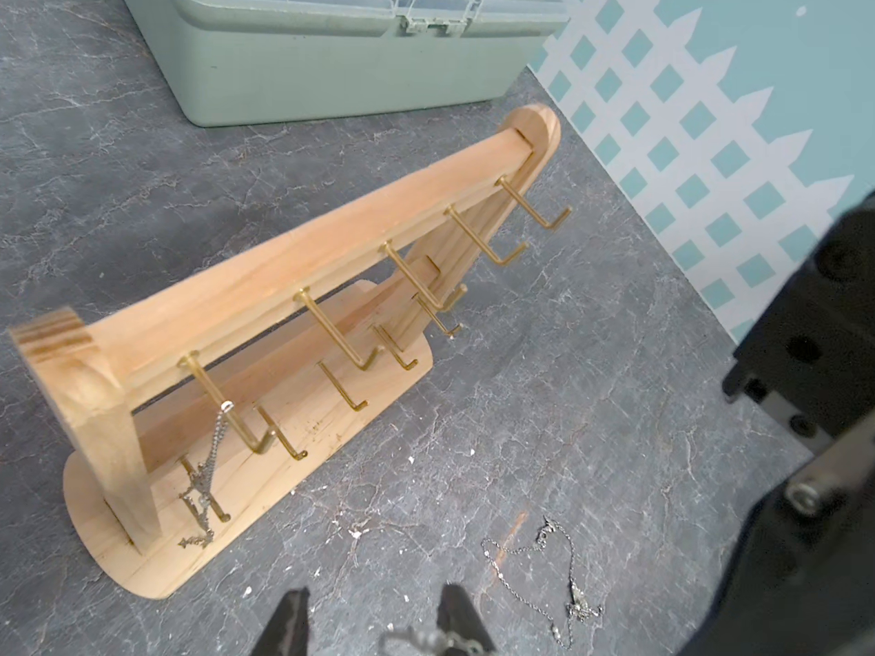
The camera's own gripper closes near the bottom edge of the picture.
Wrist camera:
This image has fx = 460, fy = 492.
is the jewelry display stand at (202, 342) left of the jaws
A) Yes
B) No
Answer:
A
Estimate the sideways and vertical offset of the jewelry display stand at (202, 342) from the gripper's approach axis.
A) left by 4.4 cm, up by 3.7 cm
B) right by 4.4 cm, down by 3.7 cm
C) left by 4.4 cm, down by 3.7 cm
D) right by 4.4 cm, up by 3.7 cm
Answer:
A
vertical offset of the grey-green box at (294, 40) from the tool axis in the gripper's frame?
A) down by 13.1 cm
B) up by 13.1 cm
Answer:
B
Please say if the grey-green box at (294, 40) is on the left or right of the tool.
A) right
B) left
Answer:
B
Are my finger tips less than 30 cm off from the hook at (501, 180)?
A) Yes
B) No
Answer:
A
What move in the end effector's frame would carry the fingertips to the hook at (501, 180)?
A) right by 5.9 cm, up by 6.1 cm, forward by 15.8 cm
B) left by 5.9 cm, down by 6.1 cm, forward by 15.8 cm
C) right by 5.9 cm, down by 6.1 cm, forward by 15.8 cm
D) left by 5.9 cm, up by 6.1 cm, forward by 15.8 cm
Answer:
A
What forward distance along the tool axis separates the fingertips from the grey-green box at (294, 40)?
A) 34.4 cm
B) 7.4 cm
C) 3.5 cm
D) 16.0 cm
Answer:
A
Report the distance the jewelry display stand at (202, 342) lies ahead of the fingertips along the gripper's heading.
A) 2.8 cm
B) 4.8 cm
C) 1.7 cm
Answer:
B
